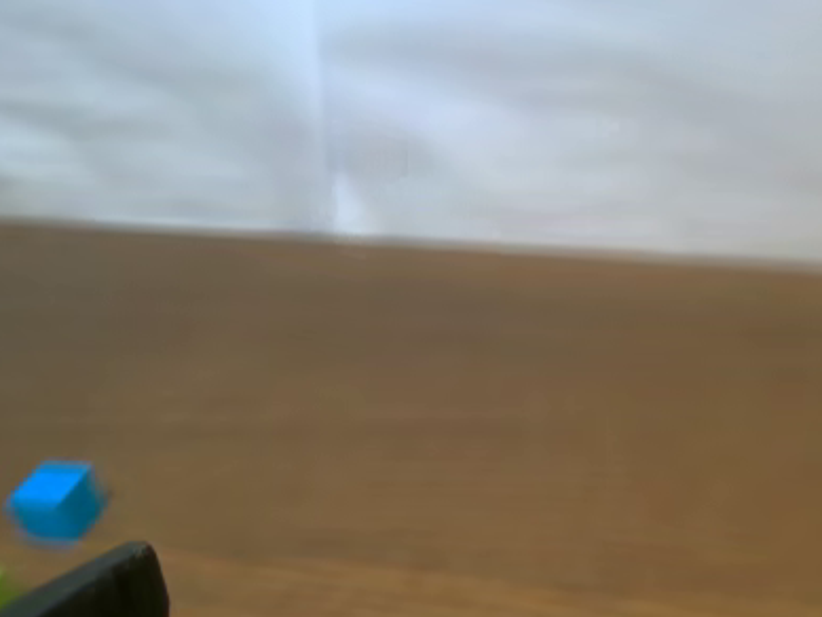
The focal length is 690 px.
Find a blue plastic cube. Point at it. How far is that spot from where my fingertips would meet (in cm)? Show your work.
Where the fingertips would meet: at (500, 583), depth ≈ 9.9 cm
Blue plastic cube: at (58, 501), depth ≈ 32.7 cm
Ahead = object depth − fingertip depth = 32.7 − 9.9 = 22.8 cm
Right of the fingertips ≈ -21.0 cm
Down from the fingertips ≈ 3.2 cm
Straight-line distance = √(ahead² + right² + down²) = √(22.8² + (-21.0)² + 3.2²) = 31.2 cm
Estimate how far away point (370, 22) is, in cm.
55.2
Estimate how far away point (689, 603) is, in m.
0.306
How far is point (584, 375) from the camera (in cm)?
45.9
